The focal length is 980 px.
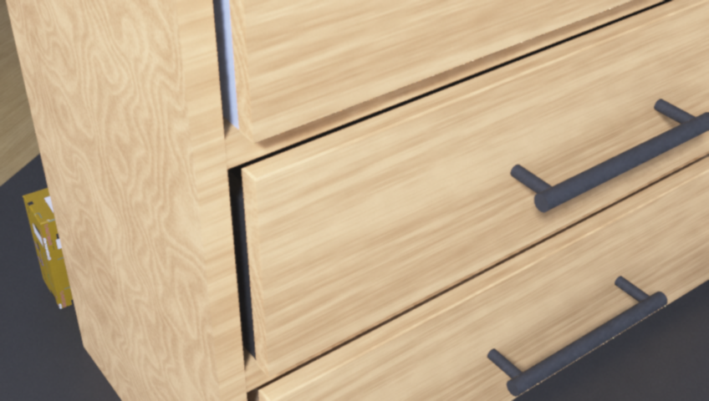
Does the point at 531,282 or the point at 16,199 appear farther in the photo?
the point at 16,199

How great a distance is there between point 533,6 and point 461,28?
4.7 centimetres

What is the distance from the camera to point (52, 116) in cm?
57.9

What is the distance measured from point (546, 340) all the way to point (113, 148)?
0.33m

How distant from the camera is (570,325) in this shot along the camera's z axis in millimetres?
678

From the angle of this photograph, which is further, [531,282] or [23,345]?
[23,345]

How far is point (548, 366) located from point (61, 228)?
33.6cm

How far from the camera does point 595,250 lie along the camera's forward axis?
64.6 centimetres

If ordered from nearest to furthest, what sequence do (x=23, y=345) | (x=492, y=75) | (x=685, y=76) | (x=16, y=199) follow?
(x=492, y=75), (x=685, y=76), (x=23, y=345), (x=16, y=199)

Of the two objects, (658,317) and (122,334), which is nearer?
(122,334)

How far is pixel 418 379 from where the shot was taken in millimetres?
592

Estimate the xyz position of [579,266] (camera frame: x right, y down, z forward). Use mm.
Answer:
(148, 44, 644)

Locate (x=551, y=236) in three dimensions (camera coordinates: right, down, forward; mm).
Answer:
(166, 30, 825)

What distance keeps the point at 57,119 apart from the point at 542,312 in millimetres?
329

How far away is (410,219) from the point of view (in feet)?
1.67

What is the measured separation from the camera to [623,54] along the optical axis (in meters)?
0.55

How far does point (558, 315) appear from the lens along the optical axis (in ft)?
2.16

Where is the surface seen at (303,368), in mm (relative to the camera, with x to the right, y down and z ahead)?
(-28, 92, 534)

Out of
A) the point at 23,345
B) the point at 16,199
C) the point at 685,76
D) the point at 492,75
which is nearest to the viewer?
the point at 492,75

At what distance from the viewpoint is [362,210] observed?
1.579 ft

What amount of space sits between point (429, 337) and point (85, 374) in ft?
0.94

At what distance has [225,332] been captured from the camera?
0.48m

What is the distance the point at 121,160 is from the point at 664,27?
314 mm
